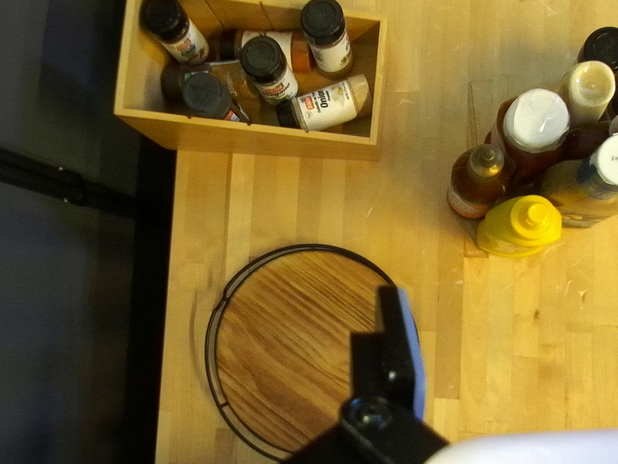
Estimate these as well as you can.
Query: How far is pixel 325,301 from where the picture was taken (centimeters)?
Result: Depth: 64.6 centimeters.
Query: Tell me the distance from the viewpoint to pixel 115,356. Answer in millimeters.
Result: I'd estimate 871 millimeters.
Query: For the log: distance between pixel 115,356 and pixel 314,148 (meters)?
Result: I'd say 0.464 meters.
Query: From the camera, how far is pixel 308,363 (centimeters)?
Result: It's roughly 64.0 centimeters from the lens.
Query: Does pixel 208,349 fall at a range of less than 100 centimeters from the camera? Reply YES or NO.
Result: YES
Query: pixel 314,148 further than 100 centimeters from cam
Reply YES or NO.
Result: NO
